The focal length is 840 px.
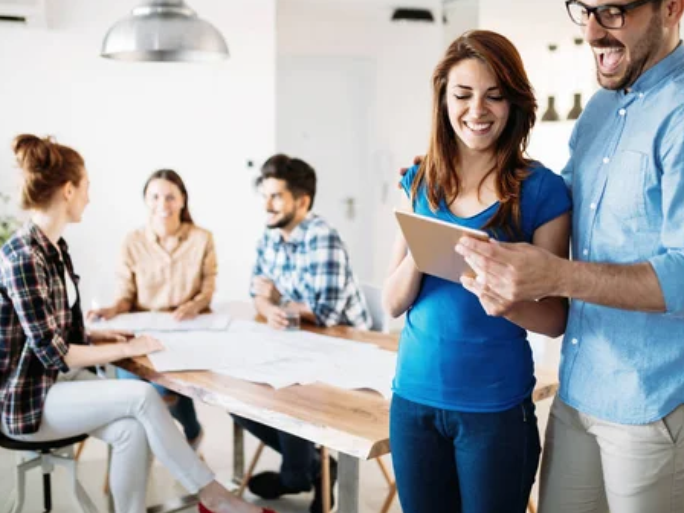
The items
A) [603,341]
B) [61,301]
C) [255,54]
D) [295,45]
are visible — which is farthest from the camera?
[295,45]

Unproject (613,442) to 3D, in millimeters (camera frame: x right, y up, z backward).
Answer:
(483, -331, -1471)

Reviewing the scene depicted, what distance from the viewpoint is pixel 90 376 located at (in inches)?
122

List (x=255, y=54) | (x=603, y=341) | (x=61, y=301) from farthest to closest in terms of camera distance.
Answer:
1. (x=255, y=54)
2. (x=61, y=301)
3. (x=603, y=341)

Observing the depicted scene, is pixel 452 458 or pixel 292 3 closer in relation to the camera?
pixel 452 458

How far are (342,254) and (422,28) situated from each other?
370 cm

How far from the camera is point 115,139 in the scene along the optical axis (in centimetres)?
501

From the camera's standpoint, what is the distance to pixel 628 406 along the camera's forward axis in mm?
1449

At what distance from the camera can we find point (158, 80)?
16.6ft

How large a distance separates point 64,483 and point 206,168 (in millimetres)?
2218

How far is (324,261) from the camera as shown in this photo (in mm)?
3210

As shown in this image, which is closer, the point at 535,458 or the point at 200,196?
the point at 535,458

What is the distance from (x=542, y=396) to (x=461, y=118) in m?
1.04

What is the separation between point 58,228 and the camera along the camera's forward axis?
271cm

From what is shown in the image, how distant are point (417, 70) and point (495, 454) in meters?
5.29

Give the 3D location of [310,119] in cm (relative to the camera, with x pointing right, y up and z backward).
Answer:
(-24, 106, -653)

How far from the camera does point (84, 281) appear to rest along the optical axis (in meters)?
4.99

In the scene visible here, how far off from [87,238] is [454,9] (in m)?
2.89

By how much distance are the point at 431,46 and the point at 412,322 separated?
508 cm

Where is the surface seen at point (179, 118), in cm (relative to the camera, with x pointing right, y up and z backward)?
(-98, 84, -511)

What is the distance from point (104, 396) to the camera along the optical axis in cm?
263

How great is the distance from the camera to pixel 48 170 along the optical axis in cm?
269

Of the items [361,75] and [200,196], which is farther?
[361,75]
